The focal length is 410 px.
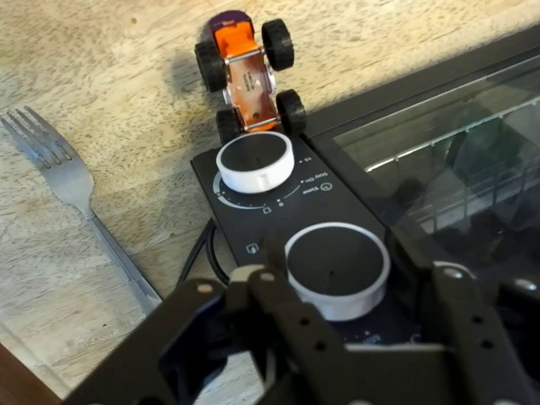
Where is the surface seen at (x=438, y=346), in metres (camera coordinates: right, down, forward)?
(0.041, 0.035, 0.100)

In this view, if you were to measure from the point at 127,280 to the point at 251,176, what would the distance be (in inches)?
6.52

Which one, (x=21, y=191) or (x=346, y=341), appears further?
(x=21, y=191)

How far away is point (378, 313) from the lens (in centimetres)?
15.9

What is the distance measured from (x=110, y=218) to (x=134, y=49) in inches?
4.63

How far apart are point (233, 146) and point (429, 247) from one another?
117 mm

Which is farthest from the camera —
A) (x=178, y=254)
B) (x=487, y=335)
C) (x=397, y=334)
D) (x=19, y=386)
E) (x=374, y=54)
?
(x=19, y=386)

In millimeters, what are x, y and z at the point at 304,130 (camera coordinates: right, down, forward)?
(22, -46, 266)

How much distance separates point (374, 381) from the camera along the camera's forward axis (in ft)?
0.259

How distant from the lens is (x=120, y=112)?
261 mm

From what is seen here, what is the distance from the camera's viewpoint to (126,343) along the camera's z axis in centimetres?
9.4

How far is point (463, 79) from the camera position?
0.897ft

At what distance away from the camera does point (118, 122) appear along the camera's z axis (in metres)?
0.263

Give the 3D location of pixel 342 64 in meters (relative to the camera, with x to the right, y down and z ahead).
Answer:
(0.051, -0.099, 0.297)

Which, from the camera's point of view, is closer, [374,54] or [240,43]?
[240,43]

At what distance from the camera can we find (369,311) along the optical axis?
160 millimetres

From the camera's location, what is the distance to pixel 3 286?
0.290 meters

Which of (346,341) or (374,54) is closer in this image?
(346,341)

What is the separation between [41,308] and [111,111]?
164 millimetres

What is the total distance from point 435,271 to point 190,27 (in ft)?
0.666

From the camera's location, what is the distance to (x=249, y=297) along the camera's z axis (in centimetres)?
12.1

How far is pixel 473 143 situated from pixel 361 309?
0.540 ft

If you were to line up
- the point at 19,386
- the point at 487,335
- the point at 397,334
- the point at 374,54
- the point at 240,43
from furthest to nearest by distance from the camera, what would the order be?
1. the point at 19,386
2. the point at 374,54
3. the point at 240,43
4. the point at 397,334
5. the point at 487,335
